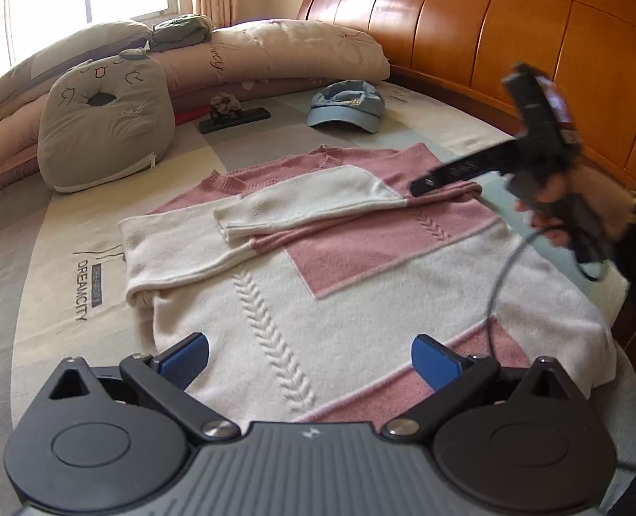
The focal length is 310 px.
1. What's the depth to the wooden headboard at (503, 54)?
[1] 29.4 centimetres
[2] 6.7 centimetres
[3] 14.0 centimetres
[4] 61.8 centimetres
4
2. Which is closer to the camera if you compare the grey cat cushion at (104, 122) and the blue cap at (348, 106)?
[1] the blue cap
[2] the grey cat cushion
2
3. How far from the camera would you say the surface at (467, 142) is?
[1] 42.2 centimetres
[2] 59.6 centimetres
2
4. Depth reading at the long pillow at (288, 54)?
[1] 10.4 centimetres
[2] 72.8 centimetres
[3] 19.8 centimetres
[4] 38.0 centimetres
2
